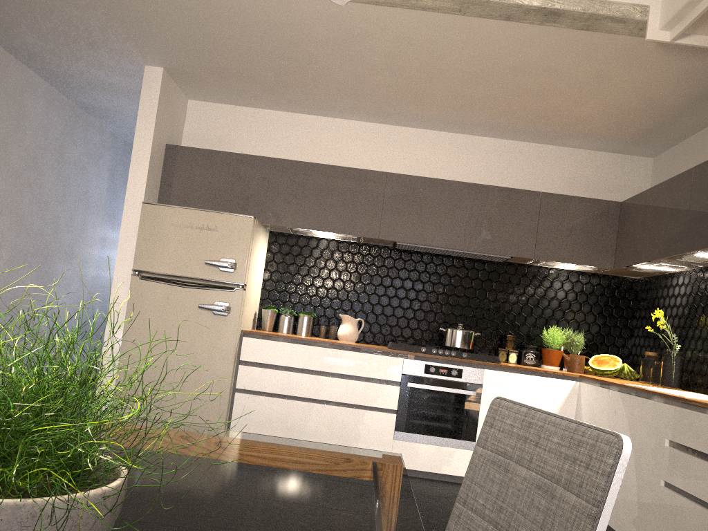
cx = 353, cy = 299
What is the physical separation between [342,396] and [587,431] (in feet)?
11.5

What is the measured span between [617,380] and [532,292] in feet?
3.45

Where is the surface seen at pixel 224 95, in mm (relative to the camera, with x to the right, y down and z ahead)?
(-1044, -1644, 4930)

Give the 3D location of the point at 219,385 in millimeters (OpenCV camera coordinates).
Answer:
(-954, 612, 4343)

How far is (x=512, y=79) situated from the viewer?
3.93 m

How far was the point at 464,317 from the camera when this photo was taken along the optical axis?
5026 millimetres

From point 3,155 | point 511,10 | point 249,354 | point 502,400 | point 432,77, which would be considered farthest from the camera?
point 3,155

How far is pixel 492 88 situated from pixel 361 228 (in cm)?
138

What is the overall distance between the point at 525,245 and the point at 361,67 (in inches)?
71.3

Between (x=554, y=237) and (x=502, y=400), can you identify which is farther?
(x=554, y=237)

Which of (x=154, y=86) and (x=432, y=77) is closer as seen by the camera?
(x=432, y=77)

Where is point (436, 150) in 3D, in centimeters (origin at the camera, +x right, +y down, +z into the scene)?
(69, -124, 511)

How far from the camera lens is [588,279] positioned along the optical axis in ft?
16.5

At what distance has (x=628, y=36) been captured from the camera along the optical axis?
127 inches

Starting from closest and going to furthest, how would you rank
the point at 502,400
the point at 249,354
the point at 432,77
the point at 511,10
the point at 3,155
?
1. the point at 502,400
2. the point at 511,10
3. the point at 432,77
4. the point at 249,354
5. the point at 3,155

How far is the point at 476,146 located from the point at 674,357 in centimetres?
225

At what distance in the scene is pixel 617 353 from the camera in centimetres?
499

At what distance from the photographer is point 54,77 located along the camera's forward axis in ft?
16.6

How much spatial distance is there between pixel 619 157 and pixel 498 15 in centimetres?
240

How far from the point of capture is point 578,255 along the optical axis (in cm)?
470

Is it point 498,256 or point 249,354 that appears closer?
point 249,354

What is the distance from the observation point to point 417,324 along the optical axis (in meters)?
5.03

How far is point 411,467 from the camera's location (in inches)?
173
